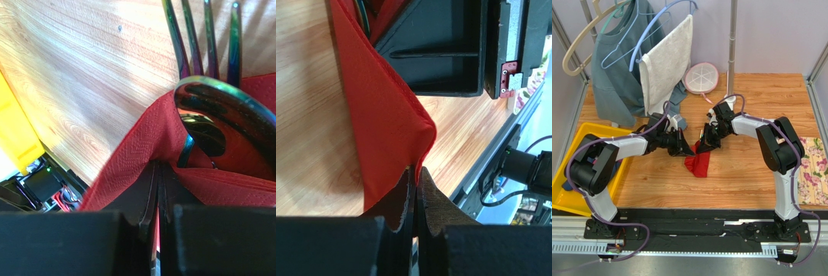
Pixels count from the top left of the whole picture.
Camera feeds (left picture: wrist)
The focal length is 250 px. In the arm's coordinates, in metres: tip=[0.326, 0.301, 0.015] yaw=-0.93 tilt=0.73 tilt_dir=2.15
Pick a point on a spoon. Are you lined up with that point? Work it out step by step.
Spoon: at (239, 129)
Spot straight below the gripper: (162, 161)
Offset right in the image ≈ 0.041 m
Offset up in the image ≈ 0.063 m
Image right, in the arm's axes = (cos(yaw), sin(yaw)) = (cos(-0.93), sin(-0.93)) = (0.598, -0.802)
Image up, in the arm's axes = (-sin(yaw), cos(yaw)) = (0.802, 0.598)
Move = offset right · image right + offset up · image up = 0.041 · (0.598, -0.802) + 0.063 · (0.802, 0.598) = (0.075, 0.005) m
New position = tip + move = (0.326, 0.301) + (0.075, 0.005) = (0.401, 0.306) m
Length of the move = √(0.075² + 0.005²) = 0.075 m
Lined up (within 0.02 m)? 0.075 ≥ 0.02, so no
